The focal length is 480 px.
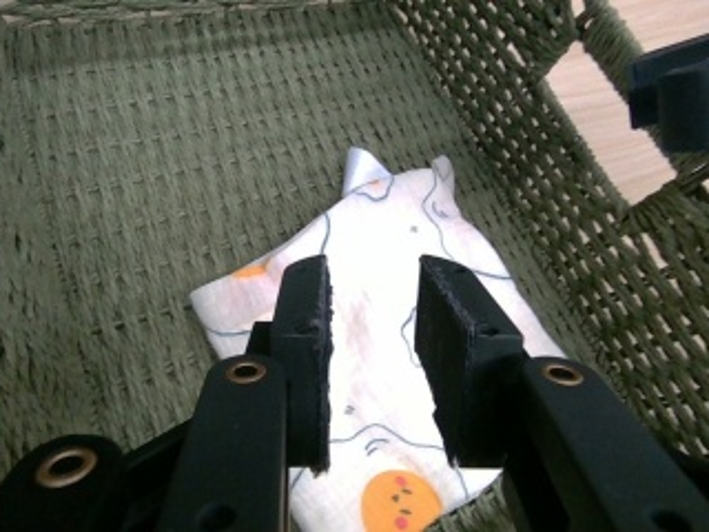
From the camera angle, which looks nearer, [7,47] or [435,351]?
[435,351]

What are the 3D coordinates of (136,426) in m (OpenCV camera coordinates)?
(-0.094, 0.069, 0.201)

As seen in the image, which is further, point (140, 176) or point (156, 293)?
point (140, 176)

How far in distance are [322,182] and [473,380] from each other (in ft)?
0.691

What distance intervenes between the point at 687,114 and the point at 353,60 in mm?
227

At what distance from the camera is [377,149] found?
0.295 metres

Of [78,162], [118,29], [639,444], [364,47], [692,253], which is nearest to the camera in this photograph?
[639,444]

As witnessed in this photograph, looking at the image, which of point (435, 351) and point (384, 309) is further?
point (384, 309)

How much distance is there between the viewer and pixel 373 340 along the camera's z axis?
22.3 cm

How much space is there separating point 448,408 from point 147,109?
0.832 feet

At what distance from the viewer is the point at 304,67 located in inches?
12.13

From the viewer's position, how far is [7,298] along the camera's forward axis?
14.1cm

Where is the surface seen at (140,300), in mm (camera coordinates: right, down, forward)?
(-102, 16, 224)

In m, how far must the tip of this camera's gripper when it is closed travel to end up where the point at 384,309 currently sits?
0.118

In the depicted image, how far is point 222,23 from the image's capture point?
1.007 feet

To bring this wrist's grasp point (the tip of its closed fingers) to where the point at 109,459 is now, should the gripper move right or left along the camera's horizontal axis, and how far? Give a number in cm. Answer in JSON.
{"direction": "left", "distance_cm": 3.5}

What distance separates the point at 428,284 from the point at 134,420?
15.9cm

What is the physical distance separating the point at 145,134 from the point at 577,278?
0.253 metres

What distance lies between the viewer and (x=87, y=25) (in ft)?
0.910

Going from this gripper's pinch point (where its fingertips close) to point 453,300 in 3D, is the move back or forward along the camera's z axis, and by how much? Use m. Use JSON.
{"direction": "back", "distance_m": 0.023}

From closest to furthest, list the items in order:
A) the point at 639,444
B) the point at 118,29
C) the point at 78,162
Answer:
1. the point at 639,444
2. the point at 78,162
3. the point at 118,29

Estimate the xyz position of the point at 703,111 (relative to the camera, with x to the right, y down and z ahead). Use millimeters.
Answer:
(95, -42, 135)

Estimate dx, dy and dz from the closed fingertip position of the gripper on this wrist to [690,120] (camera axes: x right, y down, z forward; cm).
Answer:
(8.8, -4.7, 2.4)

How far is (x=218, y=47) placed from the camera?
298mm

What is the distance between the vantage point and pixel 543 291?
28.1 cm

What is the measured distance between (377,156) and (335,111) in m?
0.040

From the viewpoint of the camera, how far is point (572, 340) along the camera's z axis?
27.3 cm
